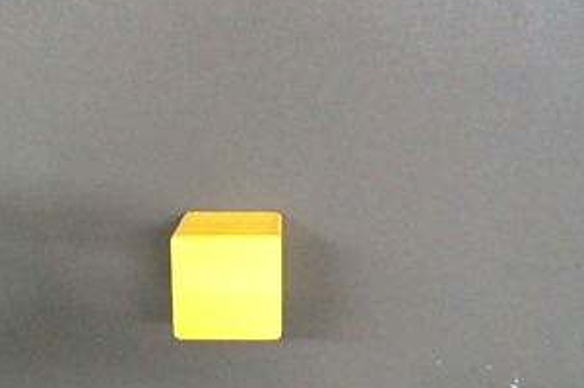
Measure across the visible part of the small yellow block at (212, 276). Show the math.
Physical size ≈ 5.0 cm
Opposite edges: (171, 276), (282, 276)
Size in the image = 282 - 171 = 111 px
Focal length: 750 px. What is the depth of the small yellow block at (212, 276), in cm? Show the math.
Depth = focal length * physical size / size in the image = 750 * 5.0 / 111 = 33.8 cm
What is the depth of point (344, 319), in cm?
39.5
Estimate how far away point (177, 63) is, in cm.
37.7
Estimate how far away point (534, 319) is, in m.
0.392
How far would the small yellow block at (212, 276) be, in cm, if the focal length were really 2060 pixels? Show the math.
Depth = focal length * physical size / size in the image = 2060 * 5.0 / 111 = 92.8 cm
